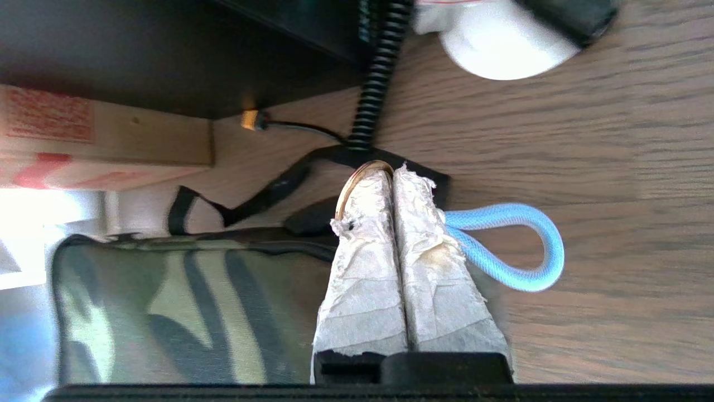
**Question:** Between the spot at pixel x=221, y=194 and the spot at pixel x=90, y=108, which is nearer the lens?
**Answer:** spot at pixel x=90, y=108

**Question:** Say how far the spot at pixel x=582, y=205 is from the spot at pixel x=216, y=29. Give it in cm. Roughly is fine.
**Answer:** 27

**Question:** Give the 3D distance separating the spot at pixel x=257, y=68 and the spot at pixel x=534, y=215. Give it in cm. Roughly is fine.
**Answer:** 24

